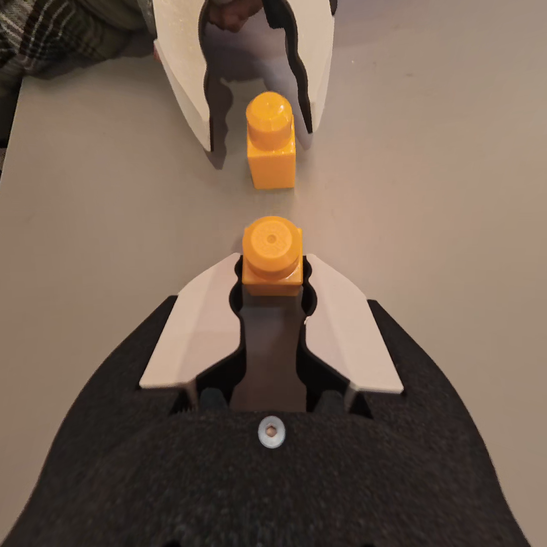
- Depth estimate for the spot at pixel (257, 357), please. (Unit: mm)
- It's roughly 156 millimeters from the lens.
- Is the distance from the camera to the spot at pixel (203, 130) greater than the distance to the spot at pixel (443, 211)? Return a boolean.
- false
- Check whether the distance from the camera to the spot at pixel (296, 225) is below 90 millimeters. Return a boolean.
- false
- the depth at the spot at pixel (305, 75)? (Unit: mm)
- Somewhere near 138 millimeters.
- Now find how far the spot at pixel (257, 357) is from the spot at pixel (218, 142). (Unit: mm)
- Straight line: 177 millimeters.
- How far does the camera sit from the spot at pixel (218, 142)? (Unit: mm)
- Around 196 millimeters.
